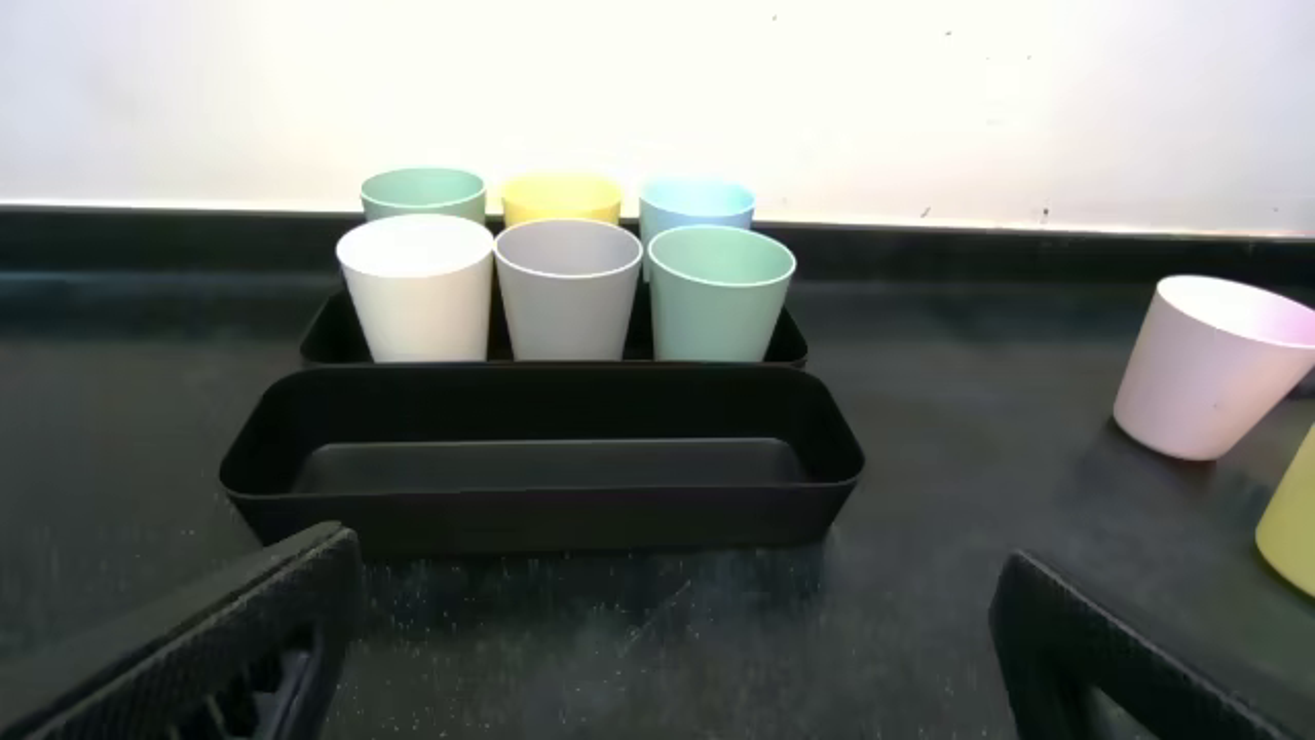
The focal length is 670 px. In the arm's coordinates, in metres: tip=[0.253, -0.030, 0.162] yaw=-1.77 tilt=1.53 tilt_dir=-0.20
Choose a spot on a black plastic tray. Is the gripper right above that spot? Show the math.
Black plastic tray: pixel (463, 459)
Where the gripper would land: below the image
Error right in the image ≈ -0.091 m
Error up in the image ≈ 0.187 m
Image right, in the arm's axes = (cos(yaw), sin(yaw)) = (cos(-1.77), sin(-1.77)) = (-0.198, -0.980)
Image up, in the arm's axes = (-sin(yaw), cos(yaw)) = (0.980, -0.198)
Move = error right × image right + error up × image up = -0.091 × (-0.198, -0.980) + 0.187 × (0.980, -0.198) = (0.201, 0.052) m
New position = tip + move = (0.253, -0.030) + (0.201, 0.052) = (0.454, 0.022) m
Length of the move = √(0.201² + 0.052²) = 0.208 m
Lined up (within 0.02 m)? 0.208 ≥ 0.02, so no
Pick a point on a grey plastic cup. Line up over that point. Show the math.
Grey plastic cup: pixel (568, 257)
Where the gripper would land: below the image
Error right in the image ≈ -0.059 m
Error up in the image ≈ 0.296 m
Image right, in the arm's axes = (cos(yaw), sin(yaw)) = (cos(-1.77), sin(-1.77)) = (-0.198, -0.980)
Image up, in the arm's axes = (-sin(yaw), cos(yaw)) = (0.980, -0.198)
Move = error right × image right + error up × image up = -0.059 × (-0.198, -0.980) + 0.296 × (0.980, -0.198) = (0.302, -0.001) m
New position = tip + move = (0.253, -0.030) + (0.302, -0.001) = (0.555, -0.031) m
Length of the move = √(0.302² + (-0.001)²) = 0.302 m
Lined up to begin with (within 0.02 m)? 0.302 ≥ 0.02, so no
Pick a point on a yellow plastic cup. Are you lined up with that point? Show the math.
Yellow plastic cup: pixel (568, 188)
Where the gripper would land: below the image
Error right in the image ≈ -0.070 m
Error up in the image ≈ 0.361 m
Image right, in the arm's axes = (cos(yaw), sin(yaw)) = (cos(-1.77), sin(-1.77)) = (-0.198, -0.980)
Image up, in the arm's axes = (-sin(yaw), cos(yaw)) = (0.980, -0.198)
Move = error right × image right + error up × image up = -0.070 × (-0.198, -0.980) + 0.361 × (0.980, -0.198) = (0.368, -0.003) m
New position = tip + move = (0.253, -0.030) + (0.368, -0.003) = (0.621, -0.033) m
Length of the move = √(0.368² + (-0.003)²) = 0.368 m
Lined up (within 0.02 m)? 0.368 ≥ 0.02, so no
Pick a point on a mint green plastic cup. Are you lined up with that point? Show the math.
Mint green plastic cup: pixel (736, 288)
Where the gripper would land: below the image
Error right in the image ≈ 0.032 m
Error up in the image ≈ 0.235 m
Image right, in the arm's axes = (cos(yaw), sin(yaw)) = (cos(-1.77), sin(-1.77)) = (-0.198, -0.980)
Image up, in the arm's axes = (-sin(yaw), cos(yaw)) = (0.980, -0.198)
Move = error right × image right + error up × image up = 0.032 × (-0.198, -0.980) + 0.235 × (0.980, -0.198) = (0.224, -0.078) m
New position = tip + move = (0.253, -0.030) + (0.224, -0.078) = (0.477, -0.108) m
Length of the move = √(0.224² + (-0.078)²) = 0.237 m
Lined up (within 0.02 m)? 0.237 ≥ 0.02, so no
